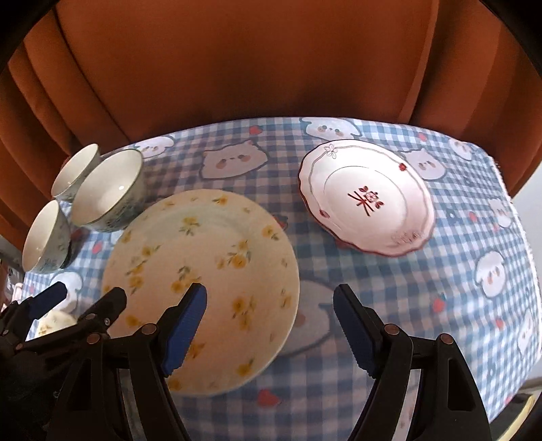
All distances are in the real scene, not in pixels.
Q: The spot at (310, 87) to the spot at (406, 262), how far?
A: 0.309 m.
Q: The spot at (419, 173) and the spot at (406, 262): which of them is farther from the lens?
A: The spot at (419, 173).
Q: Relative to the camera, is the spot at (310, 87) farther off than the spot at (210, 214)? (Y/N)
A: Y.
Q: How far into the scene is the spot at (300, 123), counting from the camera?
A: 0.324 m.
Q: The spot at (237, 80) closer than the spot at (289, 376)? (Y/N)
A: N.
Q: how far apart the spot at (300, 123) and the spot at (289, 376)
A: 0.362 m.
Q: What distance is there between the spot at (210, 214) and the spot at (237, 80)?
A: 0.239 m.
